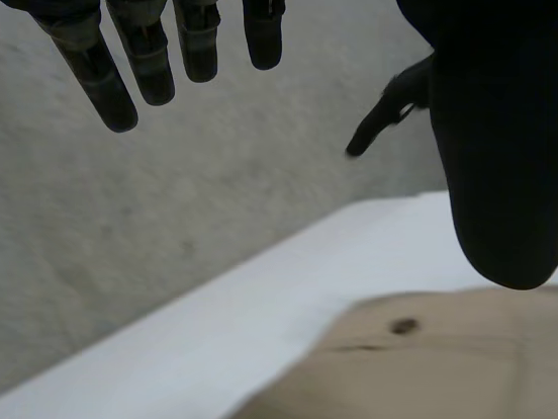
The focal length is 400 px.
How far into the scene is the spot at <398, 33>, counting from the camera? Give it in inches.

43.4in.

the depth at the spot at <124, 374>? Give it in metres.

0.451m.

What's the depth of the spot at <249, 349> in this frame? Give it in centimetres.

41.6cm.

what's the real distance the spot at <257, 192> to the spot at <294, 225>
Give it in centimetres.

11.5cm.

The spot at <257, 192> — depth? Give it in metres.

0.781m.

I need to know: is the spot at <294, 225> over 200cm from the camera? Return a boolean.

False

